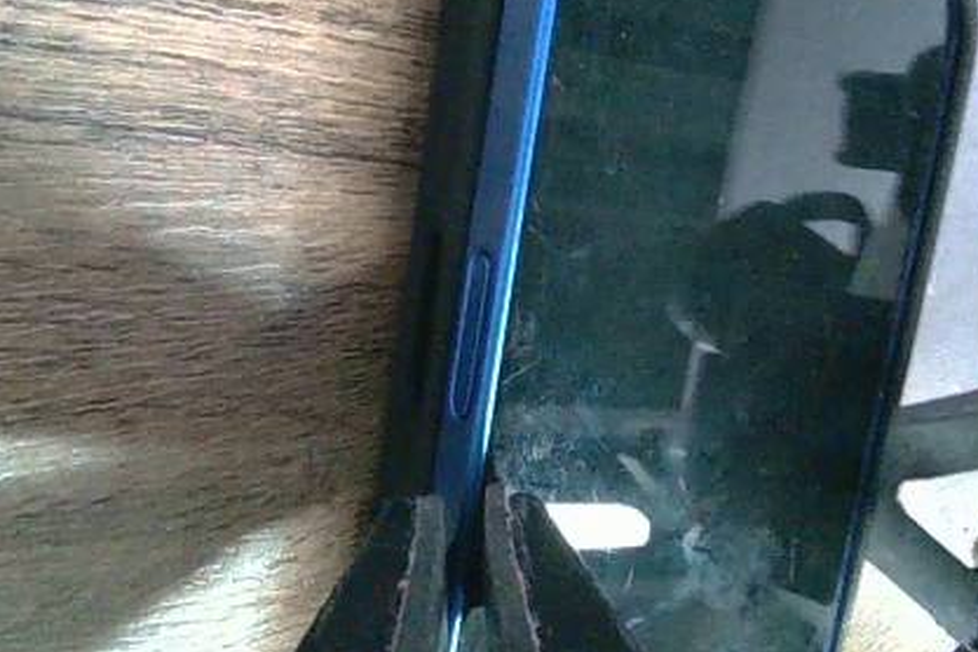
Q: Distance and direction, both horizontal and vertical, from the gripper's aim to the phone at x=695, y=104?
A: 25 mm to the right, 41 mm up
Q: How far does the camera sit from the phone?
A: Approx. 100 mm
